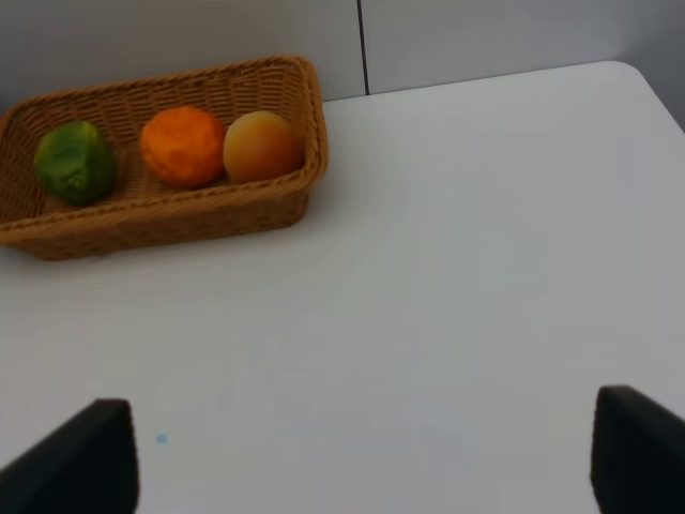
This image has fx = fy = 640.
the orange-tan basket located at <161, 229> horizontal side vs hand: left
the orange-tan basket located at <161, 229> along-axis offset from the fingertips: 0.40 metres
